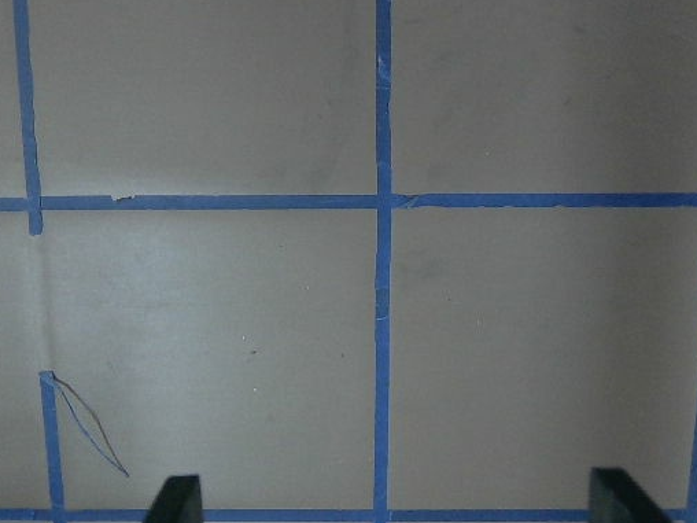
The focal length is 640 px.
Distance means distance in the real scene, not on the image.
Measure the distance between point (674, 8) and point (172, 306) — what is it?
40.1 cm

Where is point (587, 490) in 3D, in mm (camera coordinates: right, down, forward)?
(182, 174, 486)

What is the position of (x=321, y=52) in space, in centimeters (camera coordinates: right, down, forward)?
(-1.8, -14.1, 43.0)

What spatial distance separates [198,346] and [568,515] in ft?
1.01

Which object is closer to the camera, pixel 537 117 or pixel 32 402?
pixel 537 117

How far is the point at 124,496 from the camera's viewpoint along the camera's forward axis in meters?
0.49

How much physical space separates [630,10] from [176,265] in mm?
356

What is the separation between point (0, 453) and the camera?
48.0cm

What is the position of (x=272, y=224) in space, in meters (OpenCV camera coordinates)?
(-0.054, -0.026, 0.450)

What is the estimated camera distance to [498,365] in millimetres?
469

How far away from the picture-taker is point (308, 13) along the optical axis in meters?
0.42

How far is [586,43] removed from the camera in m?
0.43

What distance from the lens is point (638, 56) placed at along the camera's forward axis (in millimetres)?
431

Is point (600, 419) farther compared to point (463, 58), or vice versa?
point (600, 419)

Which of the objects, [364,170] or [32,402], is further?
[32,402]

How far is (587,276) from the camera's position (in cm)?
45.7

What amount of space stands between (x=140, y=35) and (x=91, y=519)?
0.36 m

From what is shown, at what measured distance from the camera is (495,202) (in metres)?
0.45

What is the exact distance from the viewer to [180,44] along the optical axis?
0.43 metres

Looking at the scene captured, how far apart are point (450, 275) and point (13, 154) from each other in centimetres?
31.8
